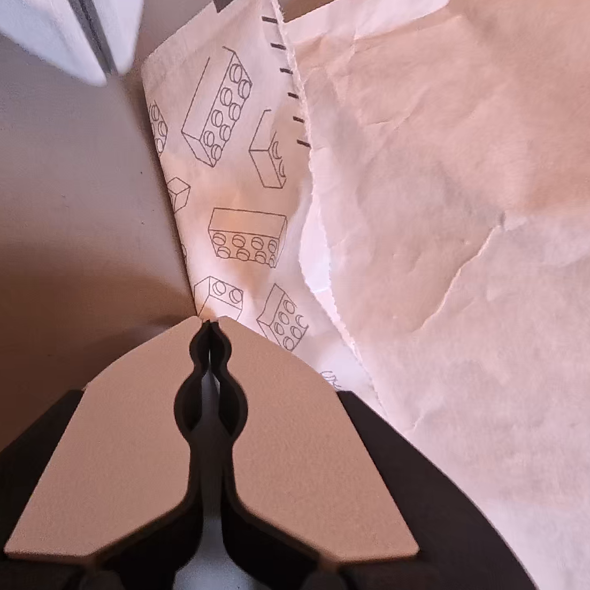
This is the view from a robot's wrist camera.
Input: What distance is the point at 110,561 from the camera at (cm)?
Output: 5.5 cm.
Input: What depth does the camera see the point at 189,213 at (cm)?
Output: 14.3 cm.
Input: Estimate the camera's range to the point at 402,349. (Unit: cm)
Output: 13.0 cm.
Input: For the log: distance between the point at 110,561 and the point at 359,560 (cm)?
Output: 3.7 cm.
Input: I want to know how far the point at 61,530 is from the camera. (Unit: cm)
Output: 5.6 cm.
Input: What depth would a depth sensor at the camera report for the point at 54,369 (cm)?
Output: 13.6 cm.
